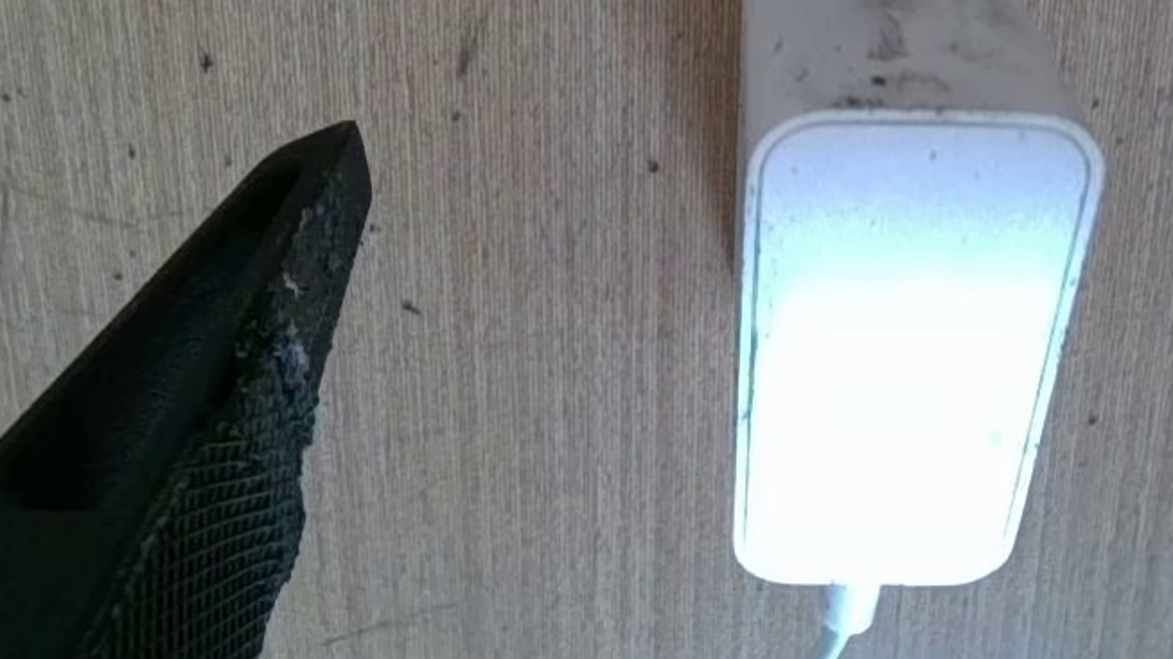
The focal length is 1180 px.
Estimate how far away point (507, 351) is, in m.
0.16
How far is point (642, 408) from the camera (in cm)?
16.7
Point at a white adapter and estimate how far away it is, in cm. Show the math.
Position in the image: (918, 151)
Opposite edges: (742, 248), (1083, 254)
Span in pixels = √((1083 - 742)² + (254 - 248)²) = 341 px
True span ≈ 2.8 cm
Distance from the camera = focal length × true span / span in pixels = 1180 × 2.8 / 341 = 9.7 cm
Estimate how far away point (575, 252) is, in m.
0.16
